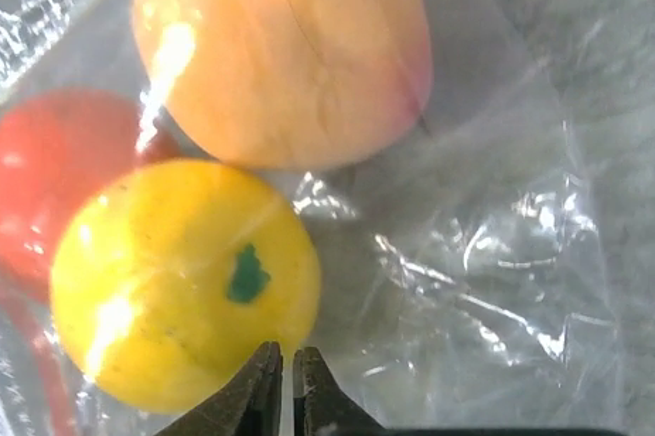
- How far must you still advance to be level with the yellow fruit at (187,265)? Answer in a sentence.
- Along where the gripper points, the separation between its tips and the yellow fruit at (187,265) is 1.7 centimetres.
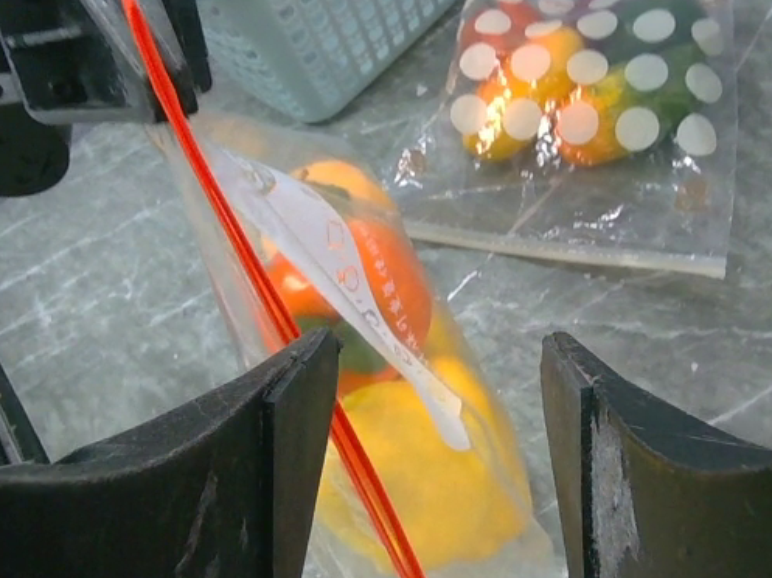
- How far must you still advance to be level with the orange zip strip at (159,78)? Answer in a sentence.
- Along where the gripper points, the separation between its tips and the orange zip strip at (159,78) is 4.1 centimetres.
